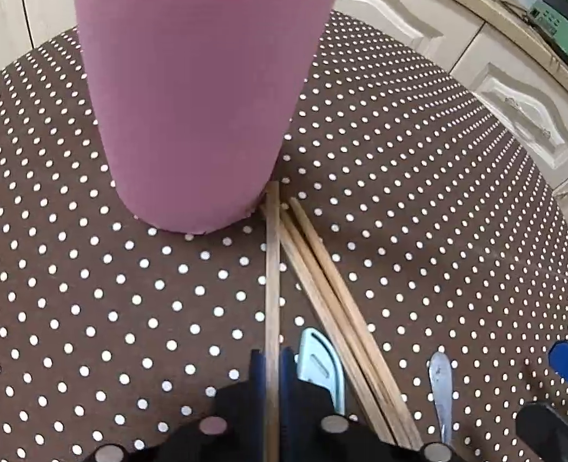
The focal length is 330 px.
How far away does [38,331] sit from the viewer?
106 mm

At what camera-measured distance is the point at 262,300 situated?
0.138 m

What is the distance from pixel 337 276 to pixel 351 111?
127 mm

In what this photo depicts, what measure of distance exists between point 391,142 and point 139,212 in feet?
0.541

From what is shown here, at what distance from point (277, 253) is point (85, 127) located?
131 millimetres

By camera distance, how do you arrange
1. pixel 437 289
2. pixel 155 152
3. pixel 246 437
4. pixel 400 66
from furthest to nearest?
pixel 400 66 > pixel 437 289 > pixel 155 152 > pixel 246 437

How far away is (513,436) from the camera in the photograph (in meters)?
0.132

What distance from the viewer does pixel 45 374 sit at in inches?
3.88

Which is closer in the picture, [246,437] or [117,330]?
[246,437]

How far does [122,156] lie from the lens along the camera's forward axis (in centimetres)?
10.7

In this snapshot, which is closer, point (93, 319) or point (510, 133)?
point (93, 319)

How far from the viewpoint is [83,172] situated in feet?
0.481

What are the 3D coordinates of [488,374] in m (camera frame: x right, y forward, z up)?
(0.116, 0.148, -0.075)

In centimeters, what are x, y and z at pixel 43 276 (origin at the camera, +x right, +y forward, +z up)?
(-10.5, 11.8, -1.6)

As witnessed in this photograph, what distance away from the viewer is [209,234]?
0.482 feet

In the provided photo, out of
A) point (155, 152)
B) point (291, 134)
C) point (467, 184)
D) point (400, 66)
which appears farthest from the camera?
point (400, 66)

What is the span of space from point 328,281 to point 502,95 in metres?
0.654

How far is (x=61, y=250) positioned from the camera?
12.5 cm

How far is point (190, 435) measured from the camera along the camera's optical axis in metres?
0.066

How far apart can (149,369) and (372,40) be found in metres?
0.347

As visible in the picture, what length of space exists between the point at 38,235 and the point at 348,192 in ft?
0.527

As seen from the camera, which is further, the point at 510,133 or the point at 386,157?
the point at 510,133

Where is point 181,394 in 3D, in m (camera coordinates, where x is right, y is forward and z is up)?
(-0.039, 0.111, -0.061)
